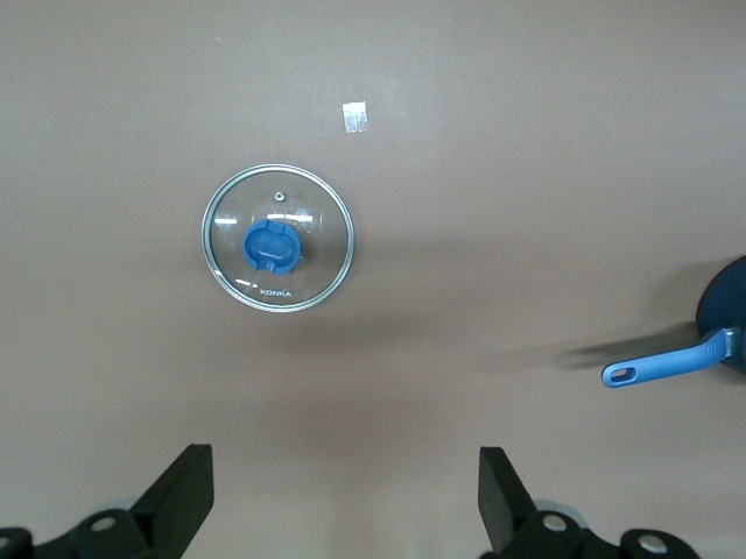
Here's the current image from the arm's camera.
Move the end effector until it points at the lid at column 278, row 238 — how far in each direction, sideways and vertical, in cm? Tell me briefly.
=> Move 9.3 centimetres left and 8.3 centimetres up to align with the lid at column 278, row 238.
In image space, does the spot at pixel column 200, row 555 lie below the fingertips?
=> Yes.
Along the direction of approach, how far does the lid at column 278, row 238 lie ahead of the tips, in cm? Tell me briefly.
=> 31.5 centimetres from the fingertips.
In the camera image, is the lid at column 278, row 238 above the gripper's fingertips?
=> Yes.
